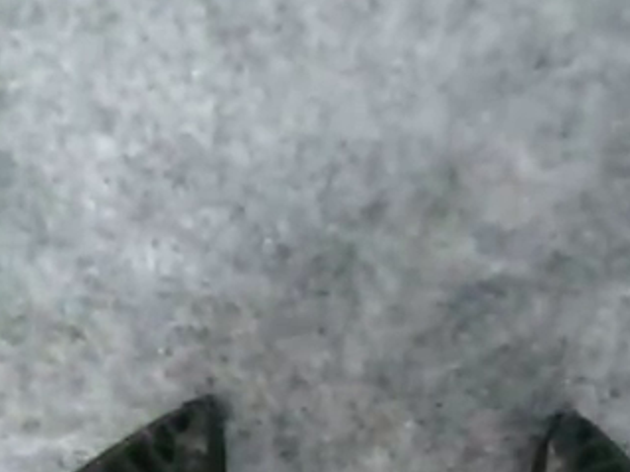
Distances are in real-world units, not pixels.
- direct distance point <512, 411>–point <259, 66>: 5.6 cm
- point <18, 463> z distance from camera: 11.6 cm
- 3D dist point <137, 32> to point <18, 463>: 5.8 cm
- point <512, 411> z distance from camera: 11.9 cm
- direct distance point <506, 332>–point <155, 113>: 5.3 cm
